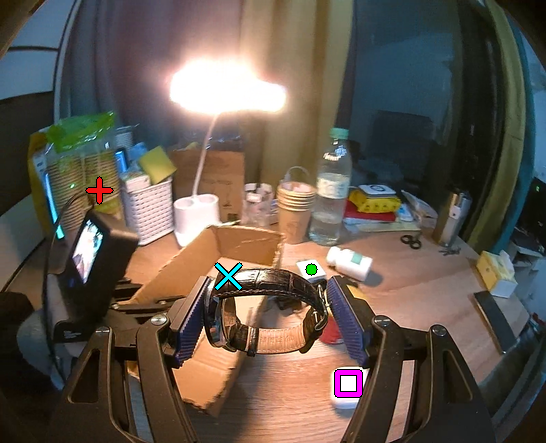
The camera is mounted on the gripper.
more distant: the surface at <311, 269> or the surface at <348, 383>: the surface at <311, 269>
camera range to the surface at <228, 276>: 9.7 centimeters
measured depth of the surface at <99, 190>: 25.8 centimeters
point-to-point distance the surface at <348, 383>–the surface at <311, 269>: 19.0 centimeters
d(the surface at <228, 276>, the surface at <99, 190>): 31.6 centimeters
